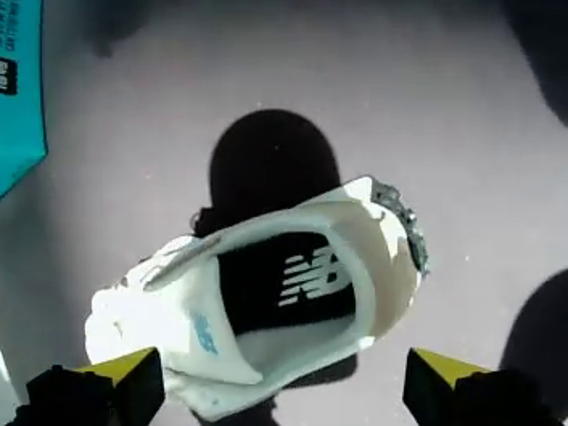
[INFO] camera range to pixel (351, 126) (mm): 239
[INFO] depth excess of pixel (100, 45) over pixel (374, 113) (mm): 74
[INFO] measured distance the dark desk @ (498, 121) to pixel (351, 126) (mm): 111
